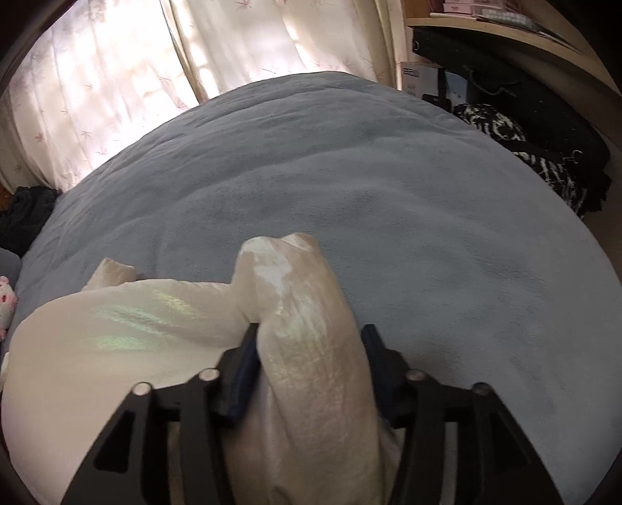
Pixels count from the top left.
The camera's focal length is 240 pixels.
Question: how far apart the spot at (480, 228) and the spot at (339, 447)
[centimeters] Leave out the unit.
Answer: 20.1

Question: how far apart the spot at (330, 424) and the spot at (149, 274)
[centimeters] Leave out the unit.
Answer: 23.6

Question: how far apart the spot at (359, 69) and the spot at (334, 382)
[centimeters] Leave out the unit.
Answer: 103.4

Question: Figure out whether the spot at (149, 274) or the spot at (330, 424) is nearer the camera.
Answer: spot at (330, 424)

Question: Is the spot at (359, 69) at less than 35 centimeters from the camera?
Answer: Nope

